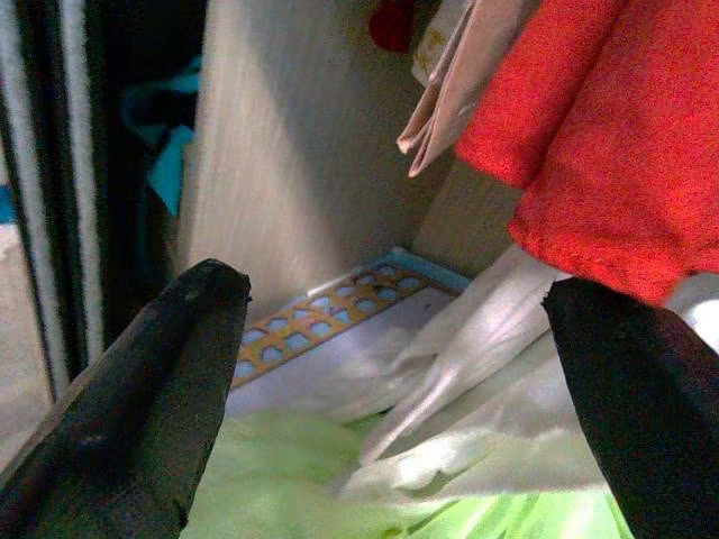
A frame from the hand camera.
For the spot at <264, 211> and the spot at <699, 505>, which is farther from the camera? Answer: spot at <264, 211>
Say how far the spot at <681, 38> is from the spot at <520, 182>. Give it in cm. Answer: 3.5
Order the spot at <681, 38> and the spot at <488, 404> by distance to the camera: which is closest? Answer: spot at <681, 38>
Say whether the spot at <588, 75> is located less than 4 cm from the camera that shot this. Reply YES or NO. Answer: NO.
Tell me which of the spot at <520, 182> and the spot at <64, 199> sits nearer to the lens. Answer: spot at <520, 182>
